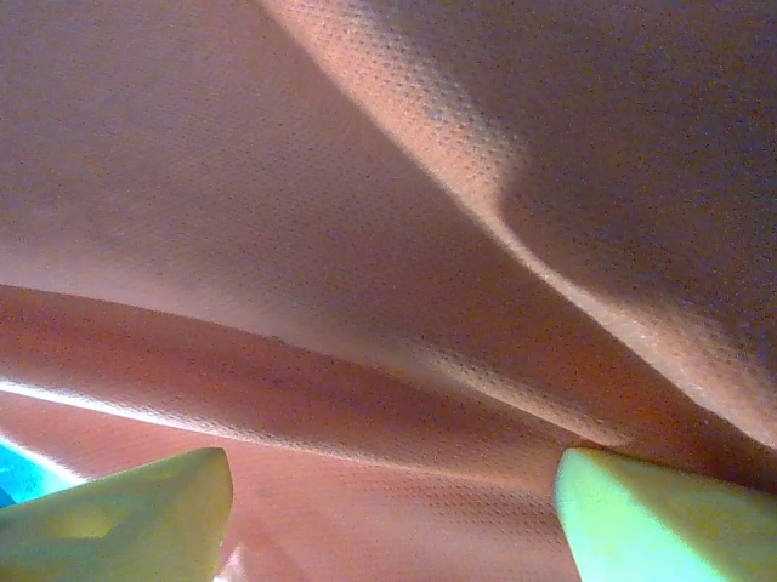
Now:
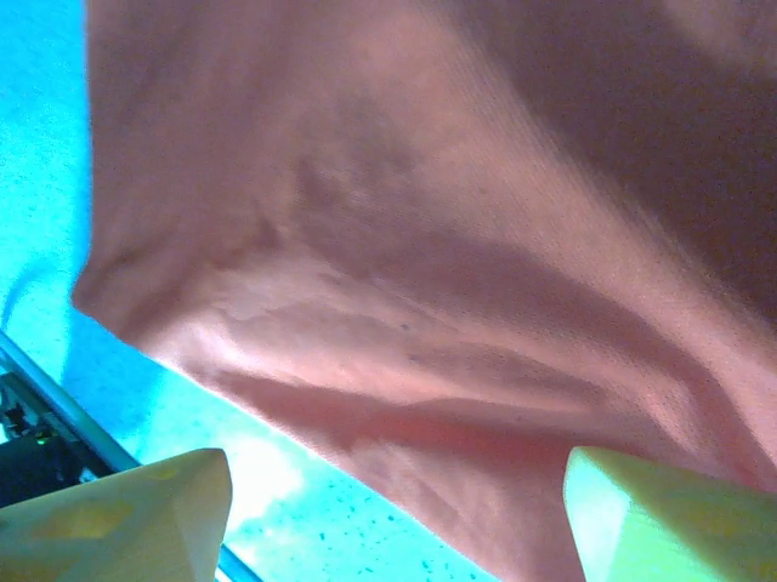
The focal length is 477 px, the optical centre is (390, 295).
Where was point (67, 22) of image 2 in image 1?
out of view
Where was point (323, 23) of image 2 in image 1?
out of view
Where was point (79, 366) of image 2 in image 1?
out of view
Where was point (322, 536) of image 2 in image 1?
out of view
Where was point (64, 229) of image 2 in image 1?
out of view
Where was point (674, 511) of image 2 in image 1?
on the gripper
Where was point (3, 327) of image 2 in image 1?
out of view
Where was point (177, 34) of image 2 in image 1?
out of view
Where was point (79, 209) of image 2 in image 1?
out of view
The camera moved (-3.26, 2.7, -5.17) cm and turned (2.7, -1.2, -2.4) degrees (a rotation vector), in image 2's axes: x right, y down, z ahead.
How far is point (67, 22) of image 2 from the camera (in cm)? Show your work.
In image 1: out of view, so can't triangulate
Estimated depth ~ 26.2 cm
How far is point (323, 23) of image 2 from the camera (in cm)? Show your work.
In image 1: out of view, so can't triangulate
Estimated depth ~ 17.1 cm
